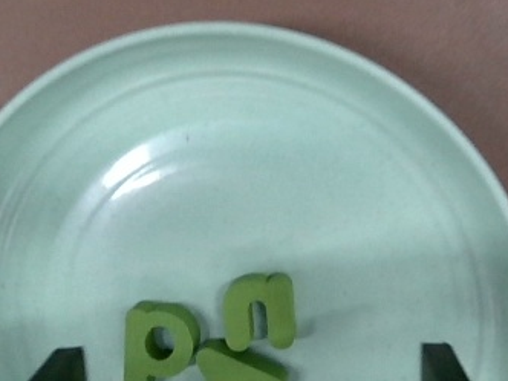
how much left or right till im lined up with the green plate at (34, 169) Left by 7.6 centimeters.
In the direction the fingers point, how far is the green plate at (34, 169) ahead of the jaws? 3.9 centimeters.
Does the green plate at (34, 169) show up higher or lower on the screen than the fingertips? Higher.
